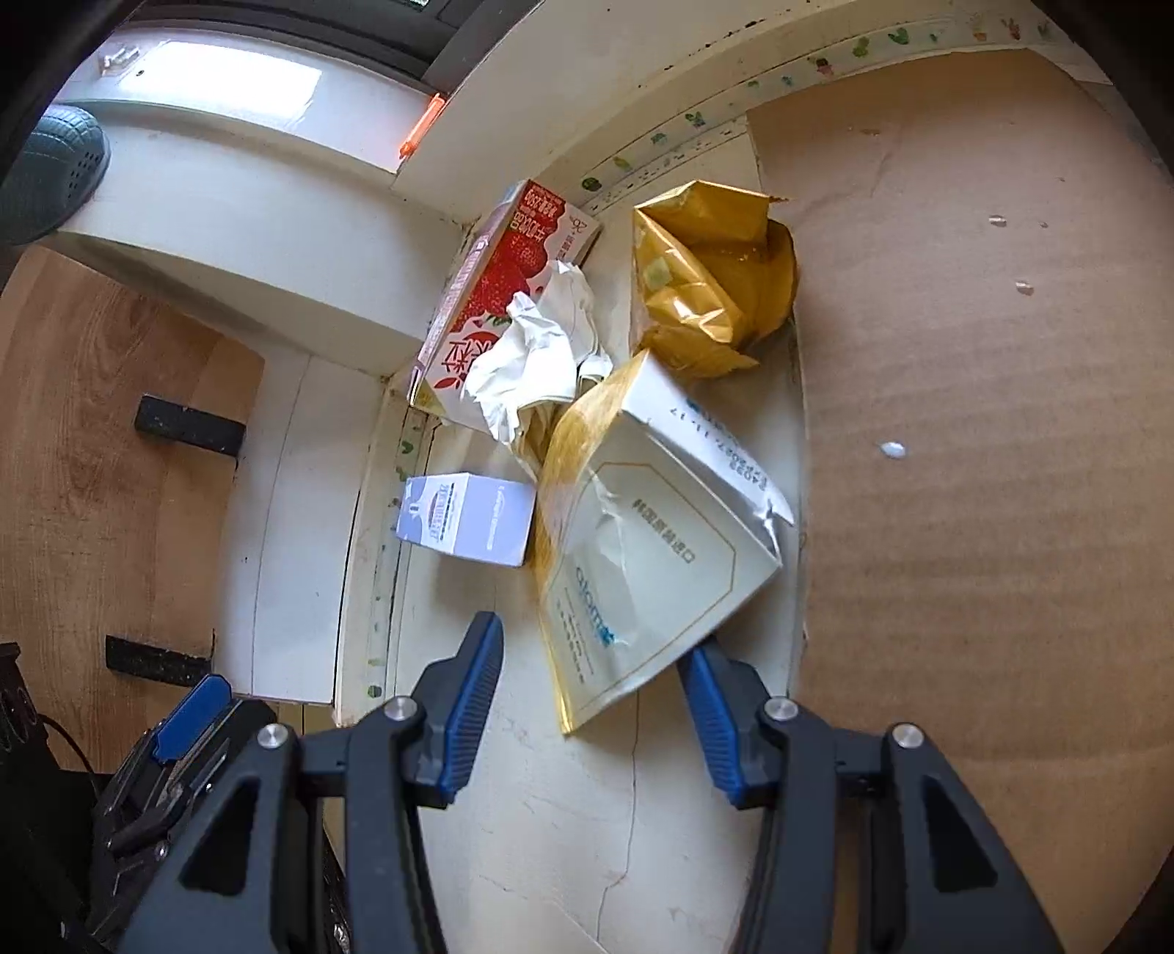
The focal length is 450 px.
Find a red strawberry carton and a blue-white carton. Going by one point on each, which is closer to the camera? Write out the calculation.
Red strawberry carton: at (505, 285), depth ≈ 20.6 cm
Blue-white carton: at (470, 518), depth ≈ 17.6 cm
Comparison: 17.6 < 20.6
Closer: blue-white carton
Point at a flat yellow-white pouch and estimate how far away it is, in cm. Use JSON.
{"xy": [646, 556], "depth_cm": 10.0}
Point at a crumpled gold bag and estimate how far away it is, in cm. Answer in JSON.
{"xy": [712, 276], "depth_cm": 10.2}
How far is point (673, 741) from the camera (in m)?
0.121
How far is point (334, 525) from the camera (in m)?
0.299
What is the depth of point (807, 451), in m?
0.103
